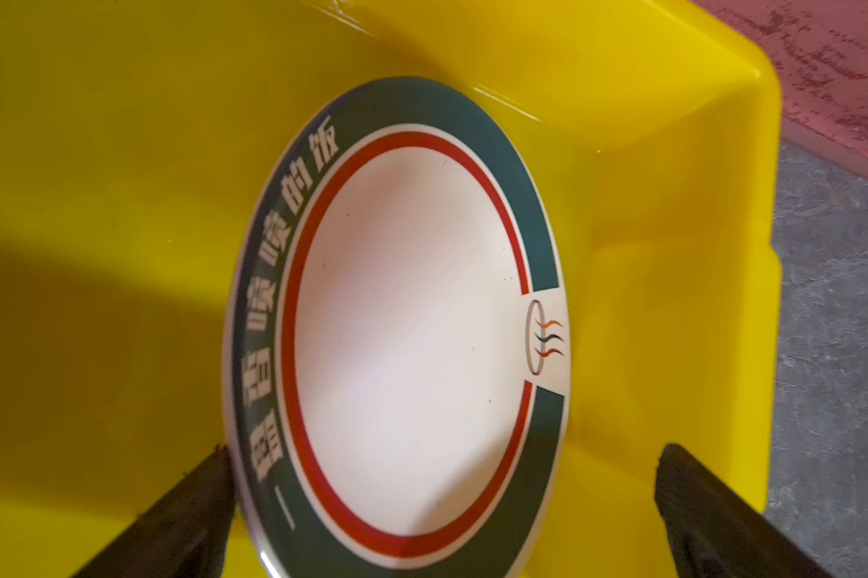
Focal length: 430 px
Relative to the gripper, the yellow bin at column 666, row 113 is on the right.
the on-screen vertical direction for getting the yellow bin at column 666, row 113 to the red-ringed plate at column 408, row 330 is down
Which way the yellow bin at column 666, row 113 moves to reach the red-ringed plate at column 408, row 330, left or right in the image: left.
